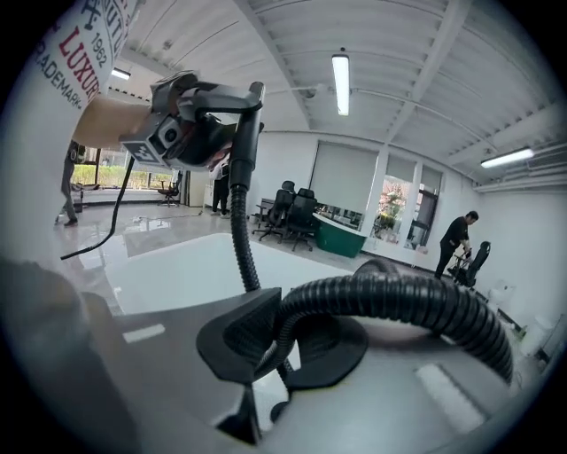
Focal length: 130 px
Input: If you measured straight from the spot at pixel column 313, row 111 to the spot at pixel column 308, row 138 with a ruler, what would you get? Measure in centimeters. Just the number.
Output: 81
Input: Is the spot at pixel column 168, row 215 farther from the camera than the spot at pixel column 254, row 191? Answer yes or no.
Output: No
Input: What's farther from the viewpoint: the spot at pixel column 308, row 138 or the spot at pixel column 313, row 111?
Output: spot at pixel column 308, row 138
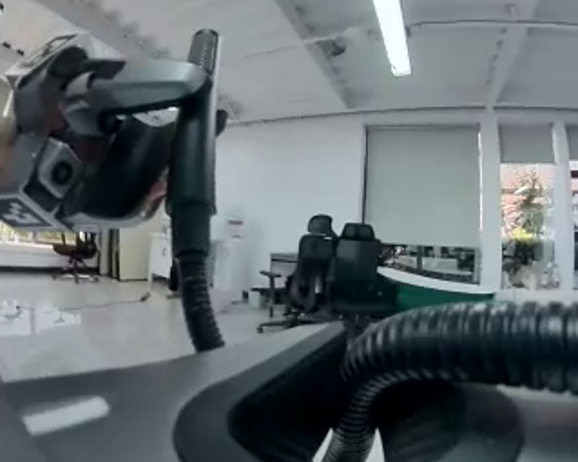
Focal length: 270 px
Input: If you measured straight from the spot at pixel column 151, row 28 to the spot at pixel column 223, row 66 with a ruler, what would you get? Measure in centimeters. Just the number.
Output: 92
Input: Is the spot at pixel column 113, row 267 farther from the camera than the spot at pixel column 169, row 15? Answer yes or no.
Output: Yes
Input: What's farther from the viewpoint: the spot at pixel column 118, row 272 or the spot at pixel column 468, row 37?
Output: spot at pixel column 118, row 272
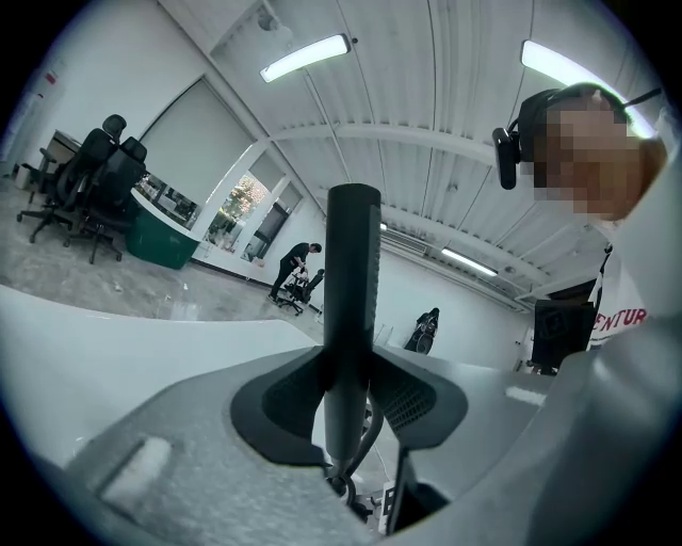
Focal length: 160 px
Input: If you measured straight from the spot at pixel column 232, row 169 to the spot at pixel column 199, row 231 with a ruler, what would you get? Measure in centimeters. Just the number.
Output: 125
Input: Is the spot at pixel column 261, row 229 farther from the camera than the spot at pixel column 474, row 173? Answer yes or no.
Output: Yes
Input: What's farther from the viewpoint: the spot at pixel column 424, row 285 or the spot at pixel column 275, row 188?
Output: spot at pixel column 424, row 285
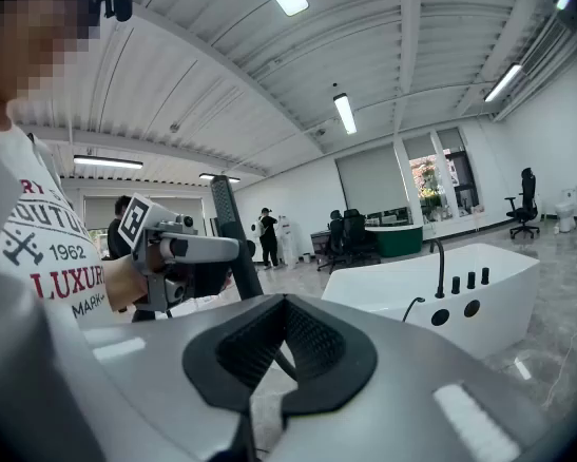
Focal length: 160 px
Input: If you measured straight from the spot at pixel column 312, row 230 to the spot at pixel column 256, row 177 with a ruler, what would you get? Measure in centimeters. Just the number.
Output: 236
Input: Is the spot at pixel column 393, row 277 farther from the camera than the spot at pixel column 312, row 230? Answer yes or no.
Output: No
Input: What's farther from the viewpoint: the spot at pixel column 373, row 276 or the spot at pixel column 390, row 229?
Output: spot at pixel column 390, row 229
